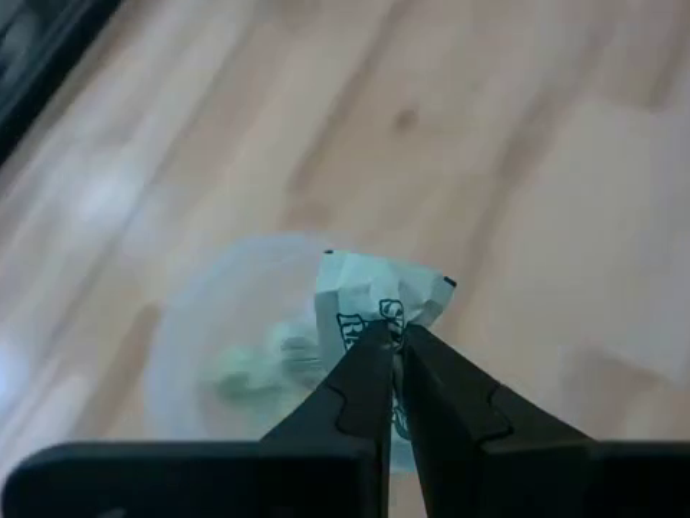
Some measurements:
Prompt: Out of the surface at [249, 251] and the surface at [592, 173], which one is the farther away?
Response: the surface at [249, 251]

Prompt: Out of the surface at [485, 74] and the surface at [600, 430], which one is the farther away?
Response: the surface at [485, 74]

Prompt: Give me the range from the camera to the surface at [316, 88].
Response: 299 mm

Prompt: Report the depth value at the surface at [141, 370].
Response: 262 mm

